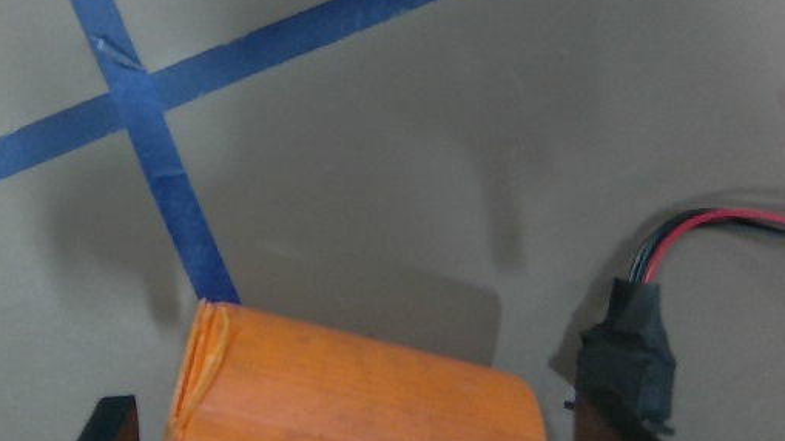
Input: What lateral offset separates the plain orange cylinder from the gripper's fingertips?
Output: Left by 1.1cm.
